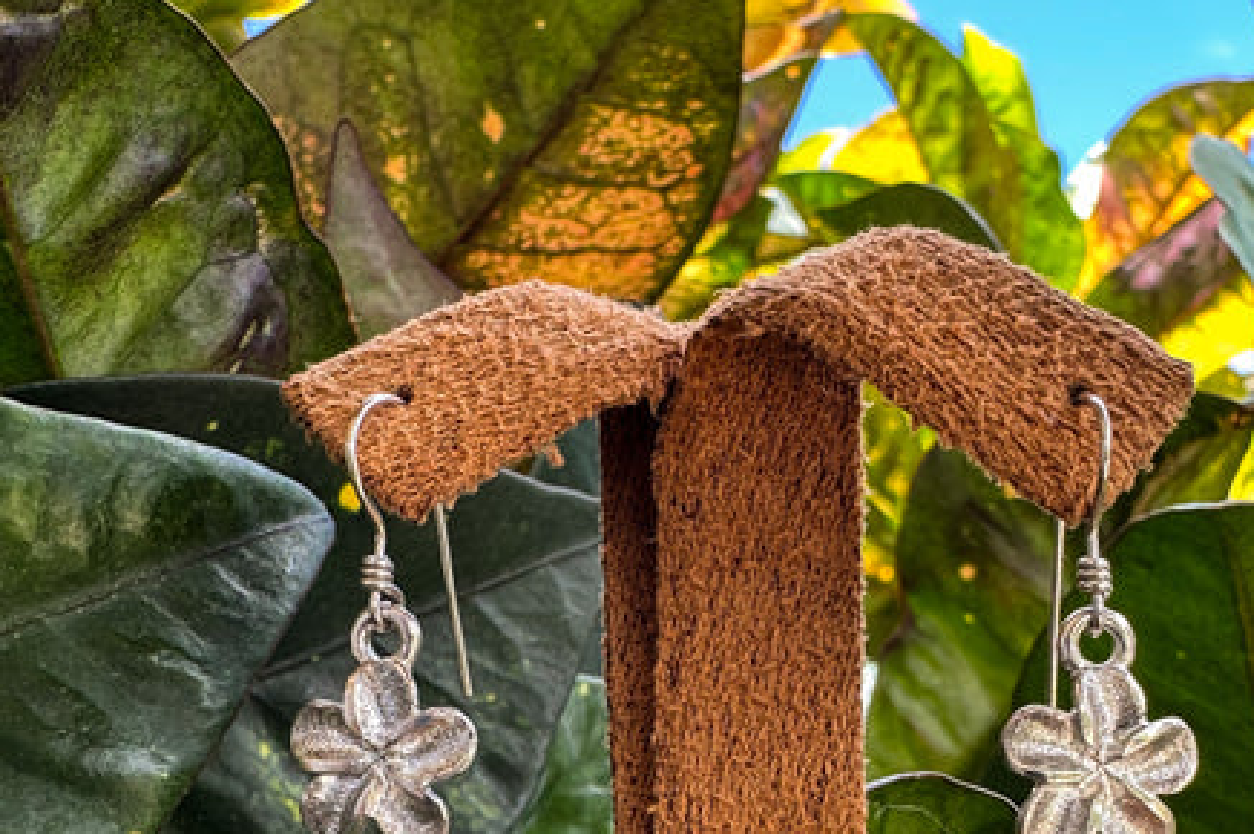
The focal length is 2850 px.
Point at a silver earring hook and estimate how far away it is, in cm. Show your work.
Location: (1091, 553)
Edges: (1056, 703), (1100, 395)
Size in the image = √((1100 − 1056)² + (703 − 395)²) = 311 px
Physical size ≈ 1.9 cm
Distance = focal length × physical size ÷ size in the image = 2850 × 1.9 ÷ 311 = 17.4 cm
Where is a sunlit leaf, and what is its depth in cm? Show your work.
Location: (542, 93)
Edges: (283, 127), (737, 47)
Size in the image = √((737 − 283)² + (127 − 47)²) = 461 px
Physical size ≈ 4.6 cm
Distance = focal length × physical size ÷ size in the image = 2850 × 4.6 ÷ 461 = 28.4 cm
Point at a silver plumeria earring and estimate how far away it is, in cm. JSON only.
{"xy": [1100, 723], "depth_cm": 17.3}
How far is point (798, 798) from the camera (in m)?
0.171
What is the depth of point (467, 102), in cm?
28.8
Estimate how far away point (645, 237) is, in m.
0.303
